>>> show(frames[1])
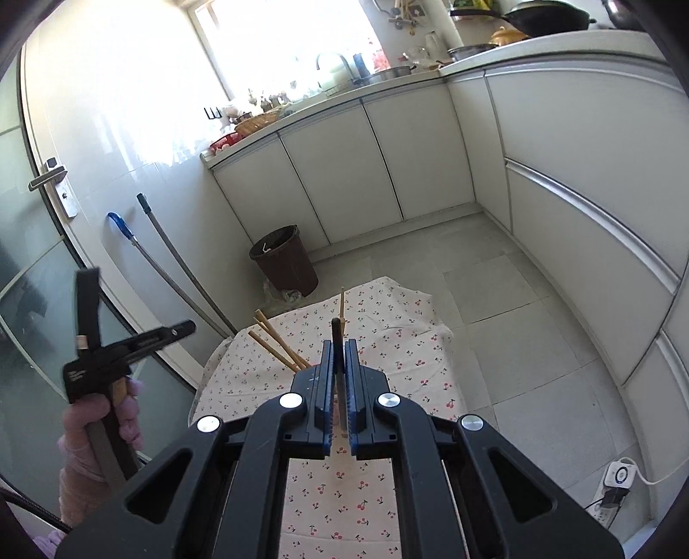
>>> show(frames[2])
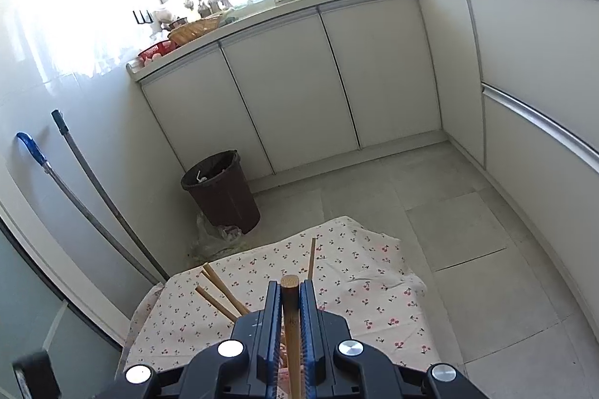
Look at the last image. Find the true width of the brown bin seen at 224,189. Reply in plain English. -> Roughly 8.3 inches.
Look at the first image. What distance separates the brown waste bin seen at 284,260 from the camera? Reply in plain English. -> 44.5 inches from the camera.
